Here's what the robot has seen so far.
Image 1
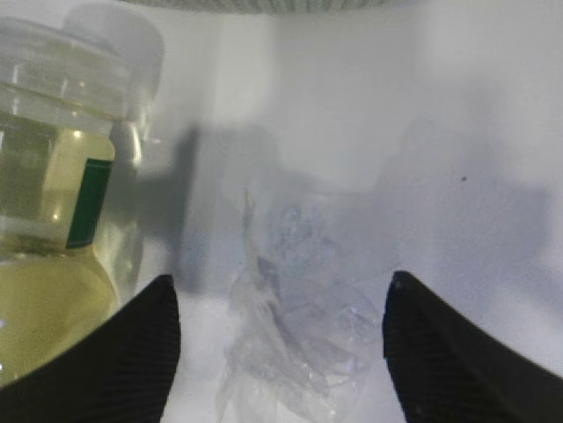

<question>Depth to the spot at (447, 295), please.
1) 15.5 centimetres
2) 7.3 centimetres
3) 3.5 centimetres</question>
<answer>1</answer>
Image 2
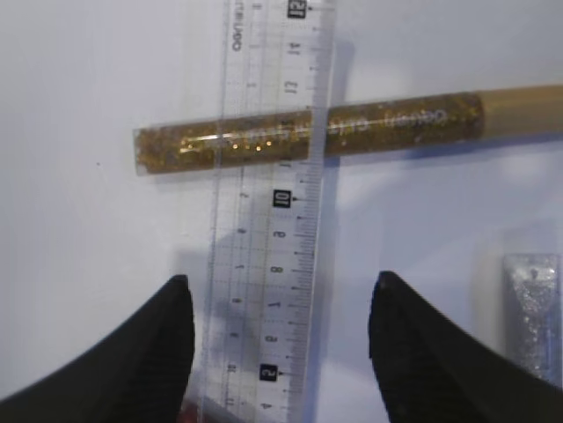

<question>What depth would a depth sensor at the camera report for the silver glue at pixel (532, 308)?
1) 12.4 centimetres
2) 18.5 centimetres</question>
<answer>1</answer>
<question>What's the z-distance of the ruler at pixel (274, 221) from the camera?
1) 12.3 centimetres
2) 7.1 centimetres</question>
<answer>1</answer>
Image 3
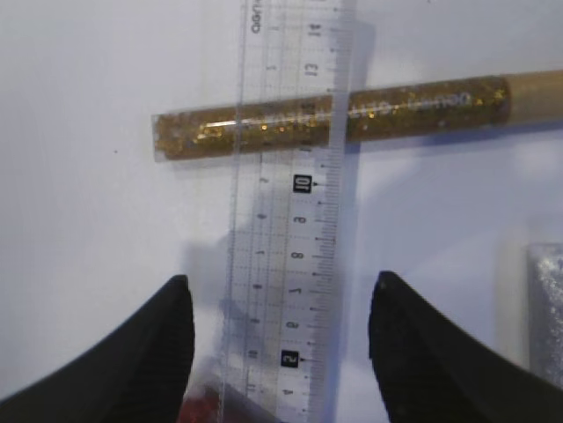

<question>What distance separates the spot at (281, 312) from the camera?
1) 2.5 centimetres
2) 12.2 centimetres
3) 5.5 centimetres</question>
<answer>2</answer>
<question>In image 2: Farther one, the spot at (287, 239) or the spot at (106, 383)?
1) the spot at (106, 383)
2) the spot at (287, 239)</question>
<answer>2</answer>
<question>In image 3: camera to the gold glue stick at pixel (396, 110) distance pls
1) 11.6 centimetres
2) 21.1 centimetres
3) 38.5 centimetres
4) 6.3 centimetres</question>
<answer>1</answer>
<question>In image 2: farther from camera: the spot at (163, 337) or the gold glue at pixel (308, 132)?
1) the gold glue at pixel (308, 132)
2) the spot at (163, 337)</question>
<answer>1</answer>
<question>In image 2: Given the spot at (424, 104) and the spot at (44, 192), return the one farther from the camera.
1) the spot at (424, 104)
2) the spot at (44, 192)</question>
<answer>2</answer>
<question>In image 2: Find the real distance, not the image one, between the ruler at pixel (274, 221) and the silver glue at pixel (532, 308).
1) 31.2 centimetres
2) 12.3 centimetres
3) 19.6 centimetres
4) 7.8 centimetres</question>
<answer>4</answer>
